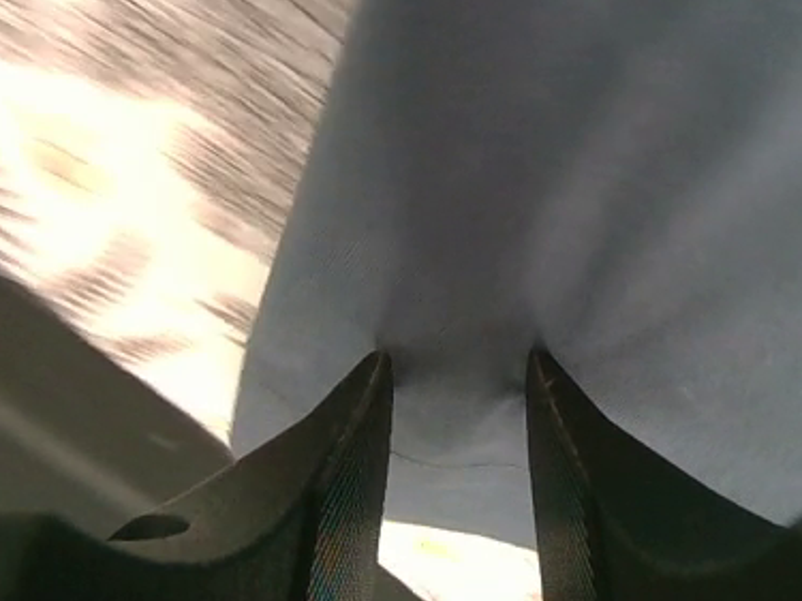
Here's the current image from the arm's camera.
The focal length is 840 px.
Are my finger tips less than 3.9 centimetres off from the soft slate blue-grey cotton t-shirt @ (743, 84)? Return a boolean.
False
